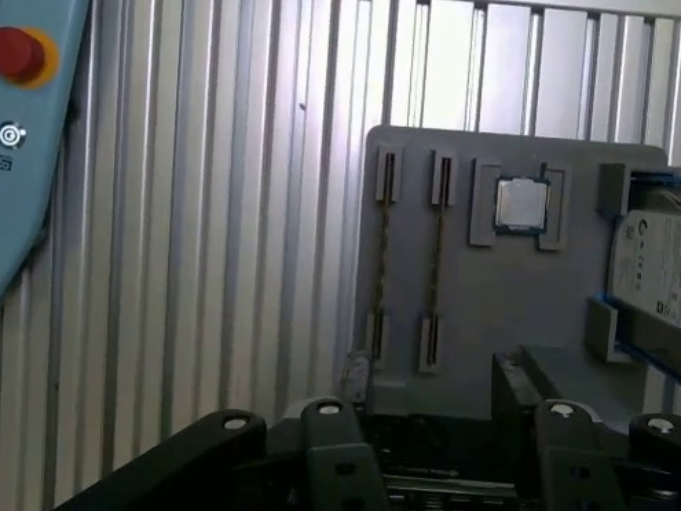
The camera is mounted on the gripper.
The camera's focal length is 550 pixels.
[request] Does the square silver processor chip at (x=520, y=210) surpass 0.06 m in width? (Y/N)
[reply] N
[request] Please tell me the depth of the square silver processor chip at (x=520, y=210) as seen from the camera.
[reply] About 0.360 m
